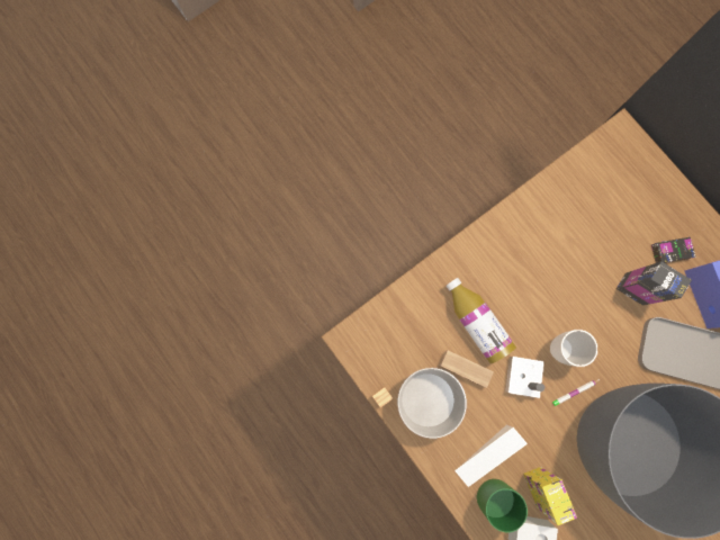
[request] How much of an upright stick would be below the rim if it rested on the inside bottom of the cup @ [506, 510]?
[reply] 0.085 metres.
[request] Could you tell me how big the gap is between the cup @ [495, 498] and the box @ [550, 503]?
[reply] 0.033 metres.
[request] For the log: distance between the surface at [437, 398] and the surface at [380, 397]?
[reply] 0.121 metres.
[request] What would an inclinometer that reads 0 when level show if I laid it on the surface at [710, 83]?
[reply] 90°.
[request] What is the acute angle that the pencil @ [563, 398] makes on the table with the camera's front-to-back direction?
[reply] 66°.
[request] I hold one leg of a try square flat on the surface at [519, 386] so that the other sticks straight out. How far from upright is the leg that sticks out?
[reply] 0°.
